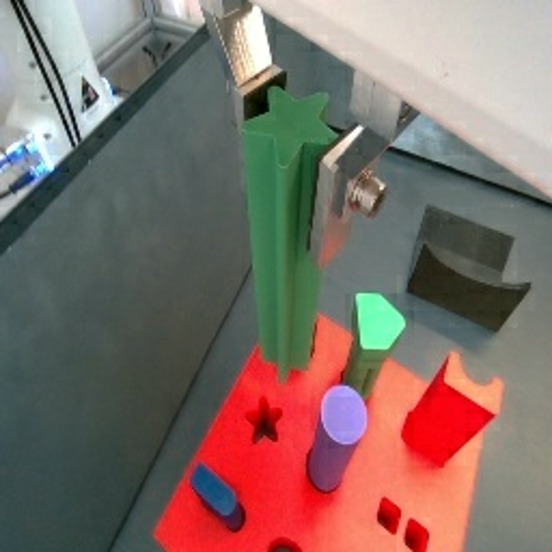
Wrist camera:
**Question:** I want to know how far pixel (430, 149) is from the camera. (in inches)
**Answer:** That's 23.0 inches.

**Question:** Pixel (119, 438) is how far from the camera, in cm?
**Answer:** I'd estimate 34.1 centimeters.

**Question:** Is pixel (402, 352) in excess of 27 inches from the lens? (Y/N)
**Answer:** N.

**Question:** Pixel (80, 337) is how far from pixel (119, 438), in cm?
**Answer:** I get 8.7 centimeters.

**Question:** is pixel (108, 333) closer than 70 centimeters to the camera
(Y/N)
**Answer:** Y.

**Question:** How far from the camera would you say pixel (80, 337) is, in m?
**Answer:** I'd say 0.328 meters.

